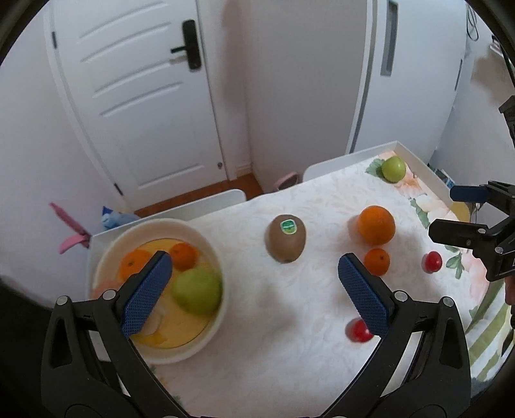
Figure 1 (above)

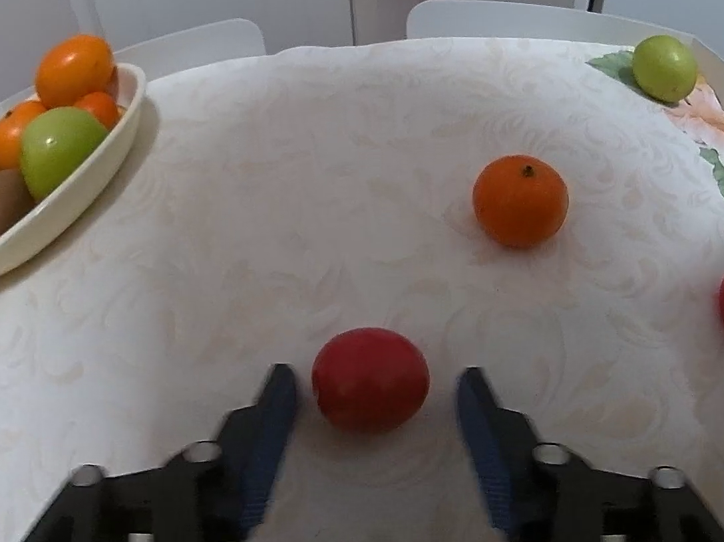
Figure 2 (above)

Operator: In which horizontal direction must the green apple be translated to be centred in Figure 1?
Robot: left
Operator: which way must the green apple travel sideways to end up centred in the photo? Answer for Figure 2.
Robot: left
